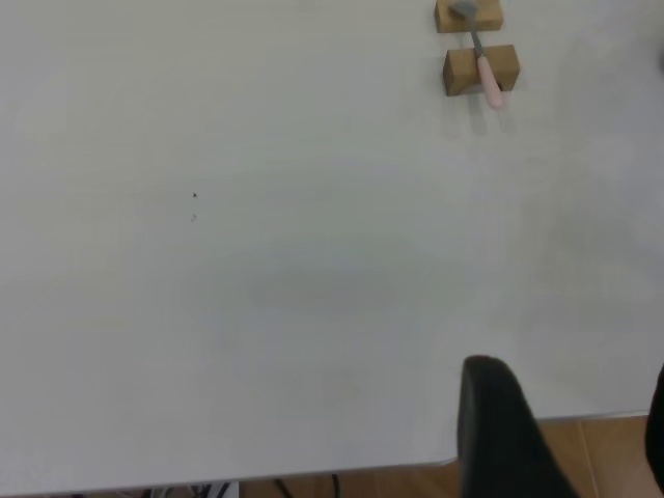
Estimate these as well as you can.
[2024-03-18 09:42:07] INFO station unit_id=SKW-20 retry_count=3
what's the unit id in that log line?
the unit id is SKW-20.
Measure how far point (149,48) and the pink spoon at pixel (481,62) are from each other.
312 mm
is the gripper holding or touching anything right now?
no, the gripper doesn't seem to be holding or touching anything.
Where along the depth axis is point (210,270), counting from the camera?
514 mm
The pink spoon at pixel (481,62) is it farther from camera than point (442,443)?
Yes
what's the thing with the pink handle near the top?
a small spoon
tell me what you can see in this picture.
a mostly empty white tabletop with a pink-handled spoon resting on two brown blocks near the top, and dark gripper fingers at the lower right.
